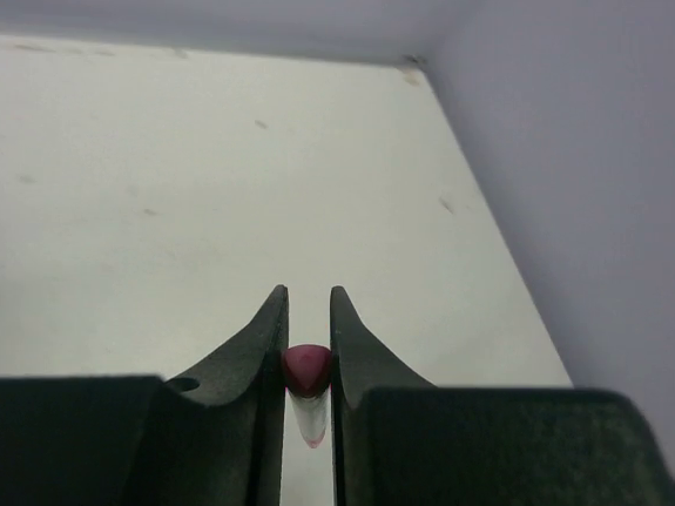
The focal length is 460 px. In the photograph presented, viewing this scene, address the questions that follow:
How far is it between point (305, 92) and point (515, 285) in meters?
0.425

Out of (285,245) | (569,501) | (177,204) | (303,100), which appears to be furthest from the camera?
(303,100)

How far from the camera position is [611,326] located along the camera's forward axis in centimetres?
68.5

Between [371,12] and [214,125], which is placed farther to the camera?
[371,12]

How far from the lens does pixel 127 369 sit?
388mm

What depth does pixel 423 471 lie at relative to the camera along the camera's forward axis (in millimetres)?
37

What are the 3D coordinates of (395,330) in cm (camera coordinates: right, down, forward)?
(6.9, 9.3, 55.2)

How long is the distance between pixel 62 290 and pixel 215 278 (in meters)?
0.134

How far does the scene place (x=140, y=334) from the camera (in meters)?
0.404

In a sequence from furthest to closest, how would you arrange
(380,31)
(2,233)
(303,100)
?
1. (380,31)
2. (303,100)
3. (2,233)

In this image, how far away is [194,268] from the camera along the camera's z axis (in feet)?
1.484

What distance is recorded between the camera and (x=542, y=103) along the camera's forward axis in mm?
723

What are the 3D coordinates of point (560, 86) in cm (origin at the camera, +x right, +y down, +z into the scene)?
(34.3, -25.6, 69.7)

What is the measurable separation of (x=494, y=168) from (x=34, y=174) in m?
0.675

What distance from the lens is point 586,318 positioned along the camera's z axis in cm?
71.4

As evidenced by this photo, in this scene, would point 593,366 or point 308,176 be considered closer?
point 308,176

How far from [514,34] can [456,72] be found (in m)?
0.116

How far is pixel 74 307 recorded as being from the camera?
385 mm

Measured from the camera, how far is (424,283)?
0.606 metres

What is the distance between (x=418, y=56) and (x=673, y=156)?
0.399m

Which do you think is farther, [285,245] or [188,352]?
[285,245]

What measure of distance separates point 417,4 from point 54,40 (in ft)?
1.506

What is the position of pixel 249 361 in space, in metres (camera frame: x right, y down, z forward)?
(-0.017, 0.021, 0.090)
